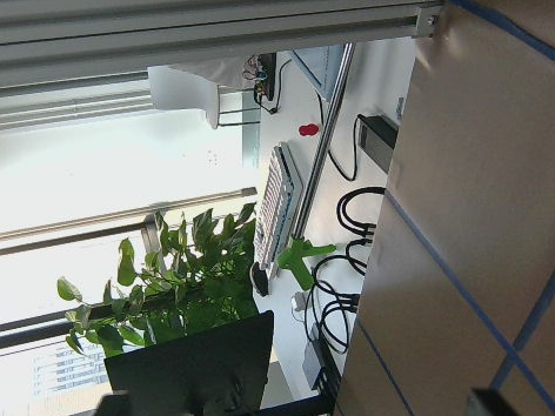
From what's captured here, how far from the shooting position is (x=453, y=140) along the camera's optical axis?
517 millimetres

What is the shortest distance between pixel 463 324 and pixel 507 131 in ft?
0.690

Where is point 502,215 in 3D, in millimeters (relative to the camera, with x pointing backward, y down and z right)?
(-472, 6, 191)

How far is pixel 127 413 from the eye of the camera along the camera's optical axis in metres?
0.137

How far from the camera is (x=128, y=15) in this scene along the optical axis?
1.300ft

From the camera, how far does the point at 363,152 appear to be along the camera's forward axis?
0.853 metres

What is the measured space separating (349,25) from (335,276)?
65.5 centimetres

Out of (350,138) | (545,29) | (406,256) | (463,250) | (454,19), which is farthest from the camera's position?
(350,138)

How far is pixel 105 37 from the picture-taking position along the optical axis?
39.8 centimetres

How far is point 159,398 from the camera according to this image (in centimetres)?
106.9

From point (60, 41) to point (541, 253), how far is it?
0.399 m

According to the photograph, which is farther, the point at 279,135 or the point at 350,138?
the point at 279,135

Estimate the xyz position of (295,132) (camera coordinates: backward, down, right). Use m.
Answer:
(-1.131, -0.157, 0.037)

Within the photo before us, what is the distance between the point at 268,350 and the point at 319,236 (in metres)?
0.251

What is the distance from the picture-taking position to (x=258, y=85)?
1240mm

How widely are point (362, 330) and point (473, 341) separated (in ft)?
0.879

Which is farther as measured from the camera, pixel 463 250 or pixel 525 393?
pixel 463 250

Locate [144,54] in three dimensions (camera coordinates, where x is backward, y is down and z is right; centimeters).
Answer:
(-41.8, -11.9, -10.3)

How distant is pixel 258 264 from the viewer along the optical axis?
1615mm

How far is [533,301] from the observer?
18.00 inches

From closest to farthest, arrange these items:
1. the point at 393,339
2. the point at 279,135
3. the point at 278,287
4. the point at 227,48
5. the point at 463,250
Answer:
the point at 227,48 < the point at 463,250 < the point at 393,339 < the point at 279,135 < the point at 278,287

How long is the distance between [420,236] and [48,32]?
41.8 centimetres
